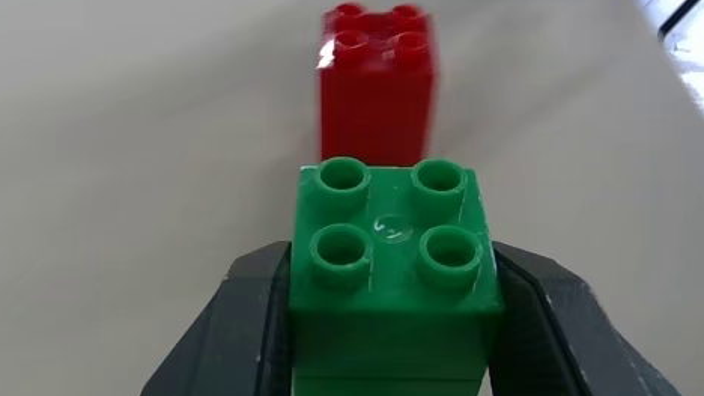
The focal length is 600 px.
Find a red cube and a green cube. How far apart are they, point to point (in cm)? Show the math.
Red cube: at (376, 56), depth ≈ 15.6 cm
Green cube: at (396, 297), depth ≈ 8.5 cm
Difference across the image ≈ 5.5 cm
Depth difference = 15.6 − 8.5 = 7.1 cm
Total distance = √(difference across the image² + depth difference²) = √(5.5² + 7.1²) = 9.0 cm
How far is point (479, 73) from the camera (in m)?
0.217
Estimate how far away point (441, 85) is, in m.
0.212
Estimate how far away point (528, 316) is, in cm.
7.7
